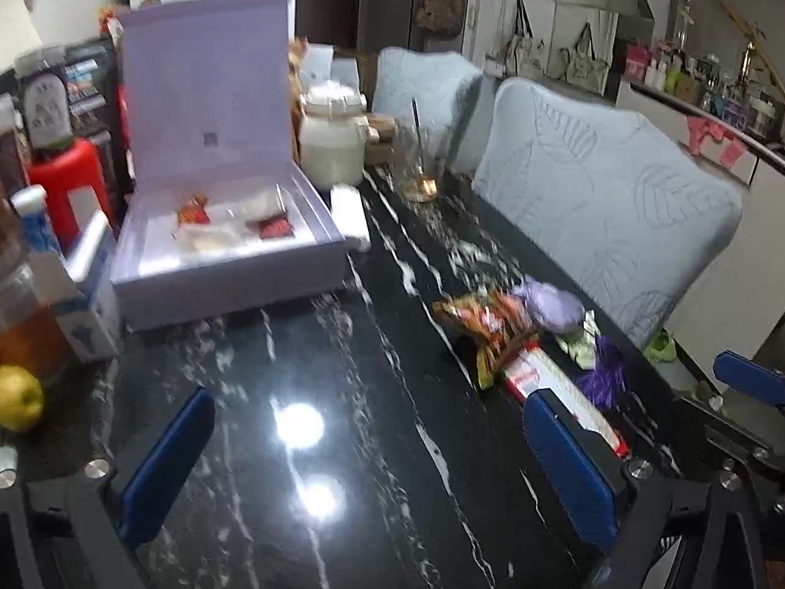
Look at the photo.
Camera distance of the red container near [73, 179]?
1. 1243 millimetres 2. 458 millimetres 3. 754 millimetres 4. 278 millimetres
4. 278 millimetres

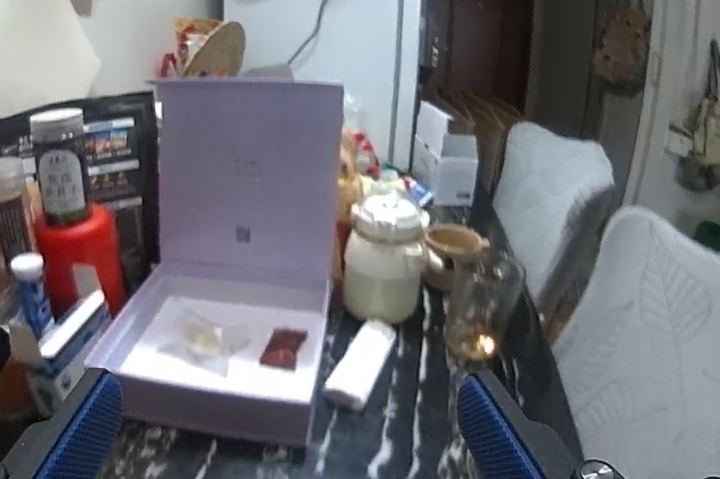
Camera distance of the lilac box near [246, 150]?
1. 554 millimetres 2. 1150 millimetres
1. 554 millimetres

